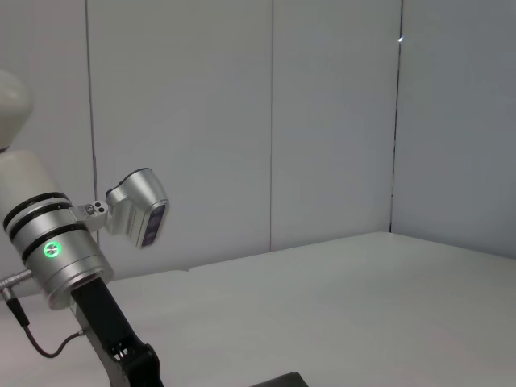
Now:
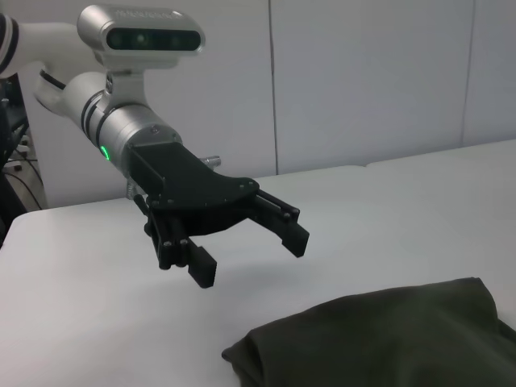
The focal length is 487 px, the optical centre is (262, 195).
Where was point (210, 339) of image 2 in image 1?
out of view
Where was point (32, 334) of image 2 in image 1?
out of view
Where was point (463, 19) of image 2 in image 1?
[263, 145]
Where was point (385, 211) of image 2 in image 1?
[205, 310]
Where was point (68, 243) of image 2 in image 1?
out of view
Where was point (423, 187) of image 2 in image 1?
[238, 286]
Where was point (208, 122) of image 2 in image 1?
hidden
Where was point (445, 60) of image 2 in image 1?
[251, 178]
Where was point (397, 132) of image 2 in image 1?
[215, 239]
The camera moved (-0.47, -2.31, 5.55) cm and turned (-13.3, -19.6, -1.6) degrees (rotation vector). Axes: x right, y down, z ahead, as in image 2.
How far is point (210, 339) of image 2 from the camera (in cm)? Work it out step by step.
In image 1: out of view, so can't triangulate
Depth by eye ≈ 43.6 cm
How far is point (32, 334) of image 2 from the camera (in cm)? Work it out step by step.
In image 1: out of view, so can't triangulate
Depth by eye ≈ 46.1 cm
